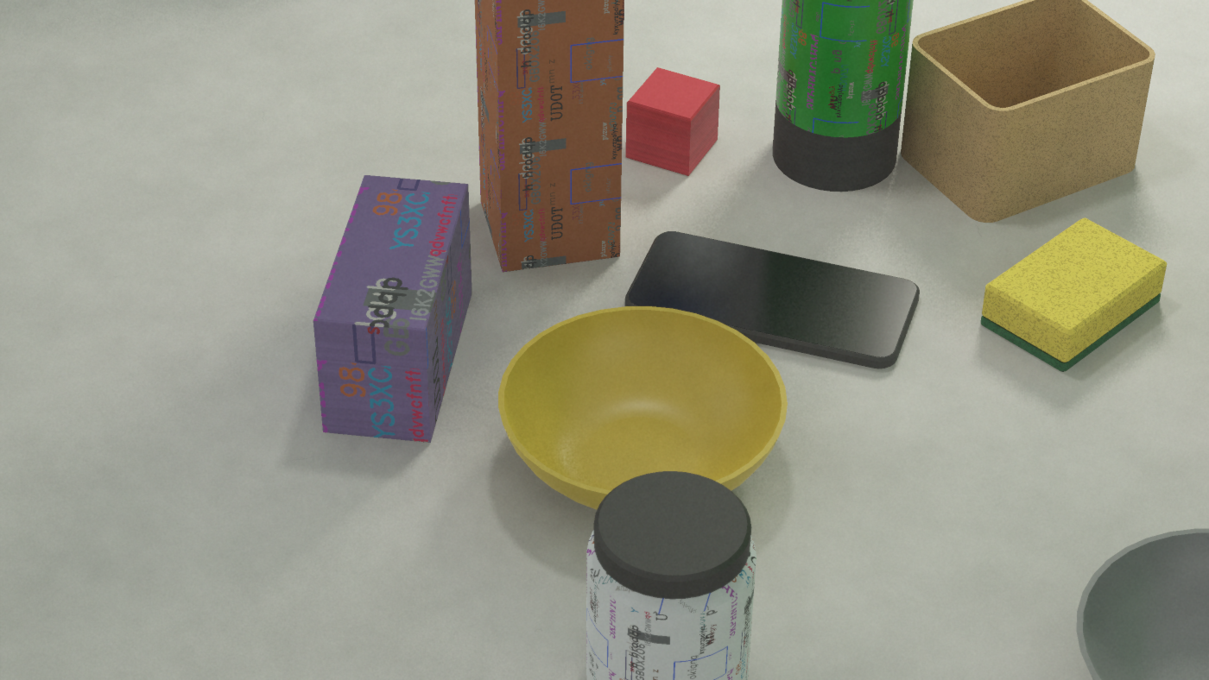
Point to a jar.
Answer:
(670,582)

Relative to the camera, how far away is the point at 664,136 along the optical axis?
147.0 centimetres

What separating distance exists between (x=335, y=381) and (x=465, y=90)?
33.1 cm

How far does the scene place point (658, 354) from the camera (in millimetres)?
1319

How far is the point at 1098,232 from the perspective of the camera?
139.4 cm

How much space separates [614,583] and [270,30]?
2.080 feet

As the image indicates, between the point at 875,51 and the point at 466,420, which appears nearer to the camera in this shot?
the point at 466,420

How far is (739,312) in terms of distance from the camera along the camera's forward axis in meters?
1.369

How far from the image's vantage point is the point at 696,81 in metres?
1.484

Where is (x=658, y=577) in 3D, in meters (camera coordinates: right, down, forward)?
(0.024, 0.105, 1.077)

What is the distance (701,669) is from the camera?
111.2 centimetres

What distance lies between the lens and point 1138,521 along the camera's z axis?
125.6cm

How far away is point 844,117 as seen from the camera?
1.436m

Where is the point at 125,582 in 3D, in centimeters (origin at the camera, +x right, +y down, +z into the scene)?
(-23.8, 12.1, 121.6)

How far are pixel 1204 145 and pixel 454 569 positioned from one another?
22.79 inches

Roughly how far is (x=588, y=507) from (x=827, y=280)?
0.736 feet

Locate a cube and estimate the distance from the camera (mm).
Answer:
(672,121), 1460 mm

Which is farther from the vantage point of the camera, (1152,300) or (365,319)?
(1152,300)
